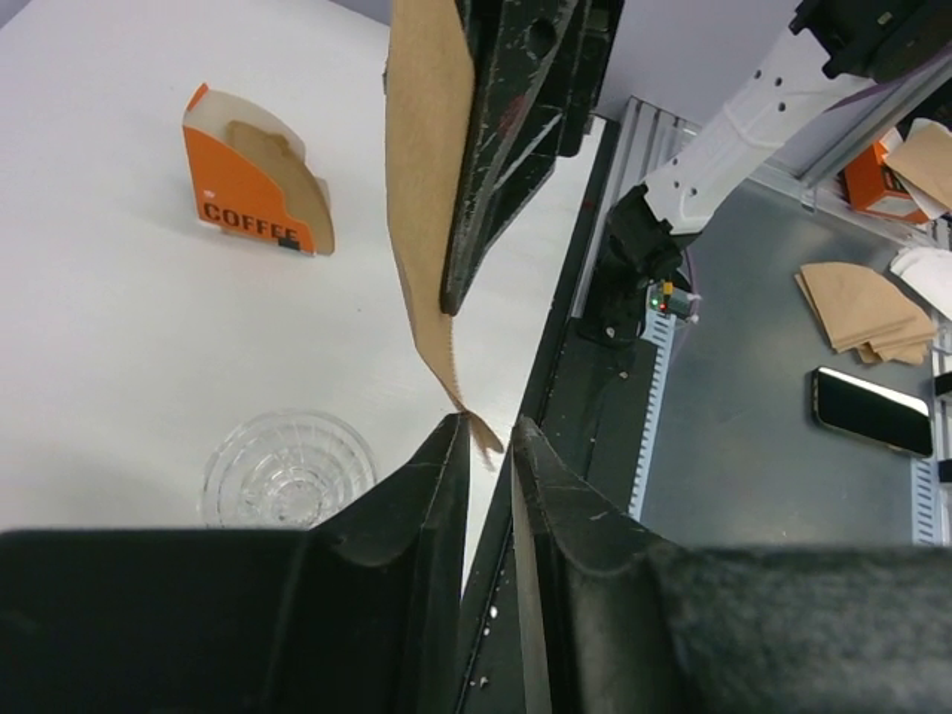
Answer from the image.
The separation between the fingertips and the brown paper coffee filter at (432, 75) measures 3.6 in.
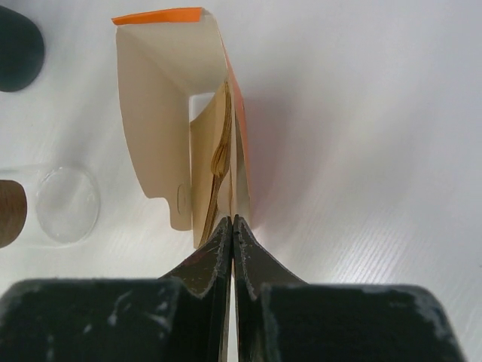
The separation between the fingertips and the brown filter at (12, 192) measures 7.6 in.
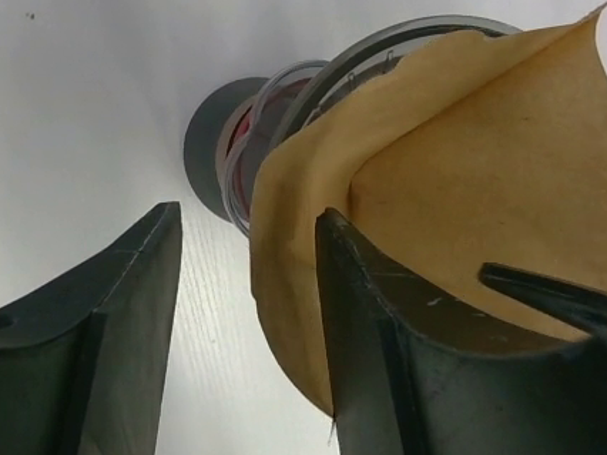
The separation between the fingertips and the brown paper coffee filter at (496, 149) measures 2.6 in.
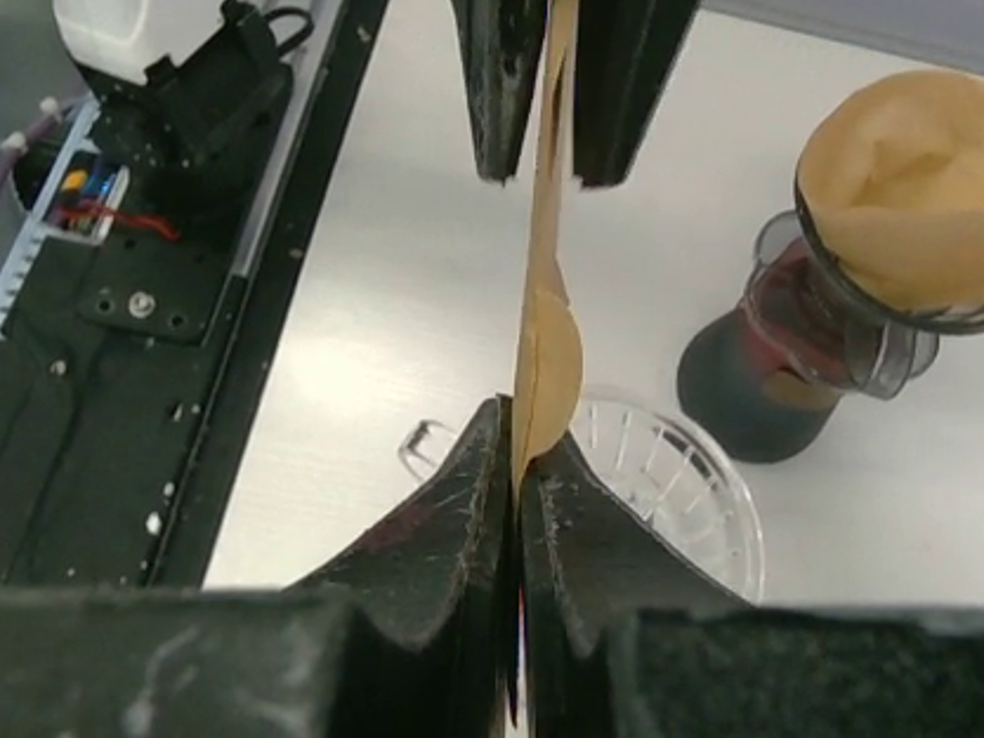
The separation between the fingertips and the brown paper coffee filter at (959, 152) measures 12.2 in.
